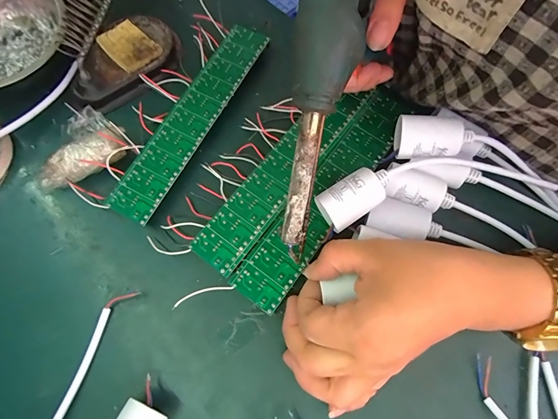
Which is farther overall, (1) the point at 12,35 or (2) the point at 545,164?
(1) the point at 12,35

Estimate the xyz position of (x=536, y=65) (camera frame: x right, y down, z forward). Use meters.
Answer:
(0.127, -0.071, 0.164)

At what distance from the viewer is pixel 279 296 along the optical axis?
9.17 inches

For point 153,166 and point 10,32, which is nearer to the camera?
point 153,166

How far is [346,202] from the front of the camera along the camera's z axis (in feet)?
0.731

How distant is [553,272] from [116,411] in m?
0.282

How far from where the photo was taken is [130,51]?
30.0 cm

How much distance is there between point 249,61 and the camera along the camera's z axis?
298 millimetres

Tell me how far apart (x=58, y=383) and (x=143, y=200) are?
0.451 ft

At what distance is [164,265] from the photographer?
9.92 inches

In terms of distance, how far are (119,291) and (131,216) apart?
0.056 meters

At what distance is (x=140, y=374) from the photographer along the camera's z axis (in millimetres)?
230

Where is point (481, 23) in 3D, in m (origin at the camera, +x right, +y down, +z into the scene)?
(0.108, -0.099, 0.176)

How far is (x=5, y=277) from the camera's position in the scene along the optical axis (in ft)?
0.836

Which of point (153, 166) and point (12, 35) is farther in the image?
point (12, 35)

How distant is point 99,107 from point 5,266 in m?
0.150

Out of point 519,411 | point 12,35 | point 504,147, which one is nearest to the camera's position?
point 519,411

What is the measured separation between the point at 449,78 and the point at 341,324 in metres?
0.183

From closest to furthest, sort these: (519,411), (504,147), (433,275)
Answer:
(433,275) → (519,411) → (504,147)

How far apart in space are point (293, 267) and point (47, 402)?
0.616 ft

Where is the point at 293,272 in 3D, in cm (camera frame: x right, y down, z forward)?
(1.1, 4.5, 23.8)

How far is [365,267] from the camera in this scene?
199 millimetres

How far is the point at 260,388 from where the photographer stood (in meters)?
0.226
